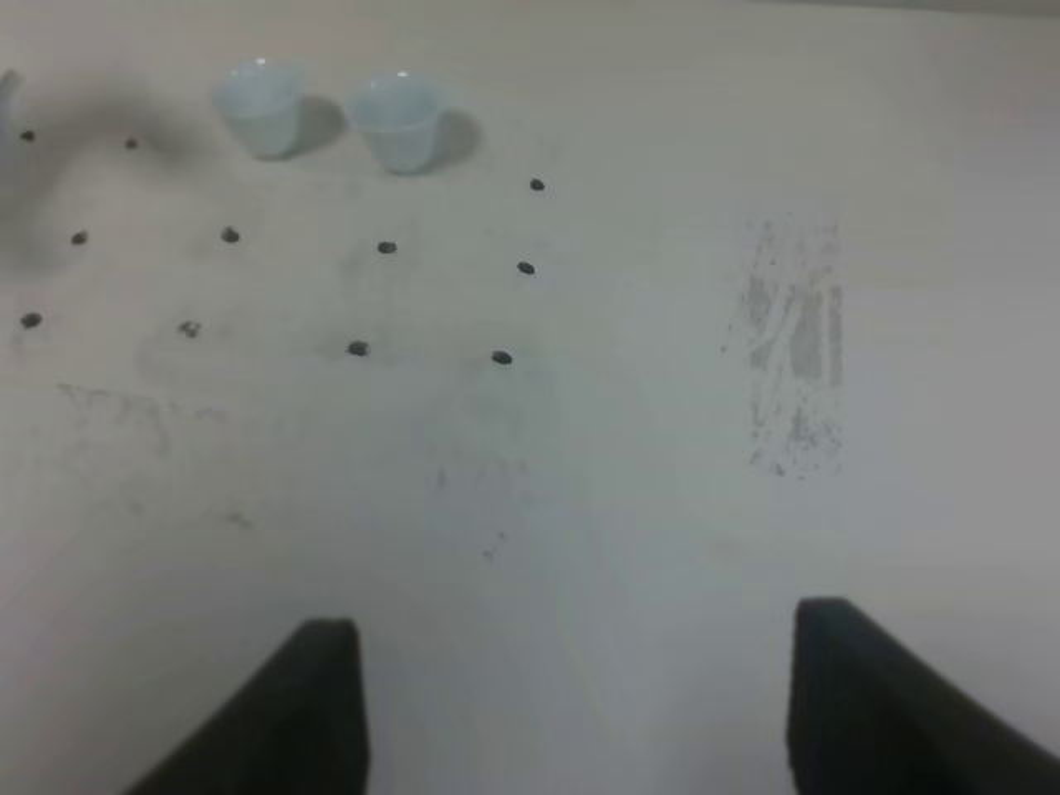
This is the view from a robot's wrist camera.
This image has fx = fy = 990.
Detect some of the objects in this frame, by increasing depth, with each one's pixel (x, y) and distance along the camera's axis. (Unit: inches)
- white plastic cup: [398, 116]; 22.6 in
- white plastic cup: [259, 101]; 22.9 in

